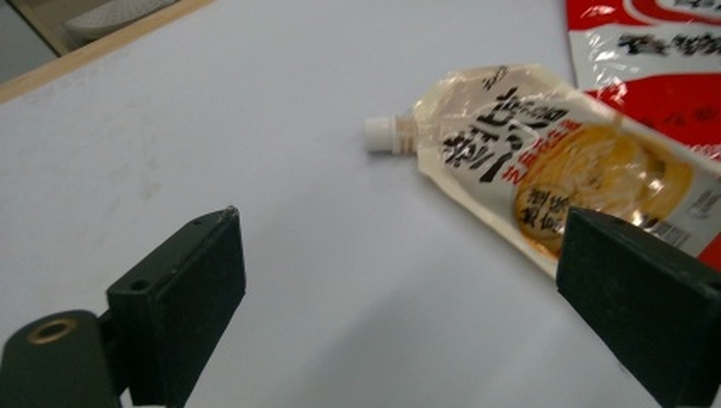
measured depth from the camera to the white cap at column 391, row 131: 18.9 cm
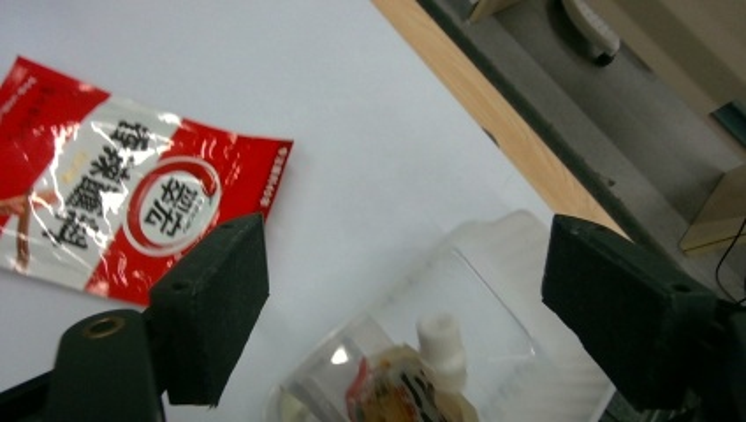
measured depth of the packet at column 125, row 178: 28.9 cm
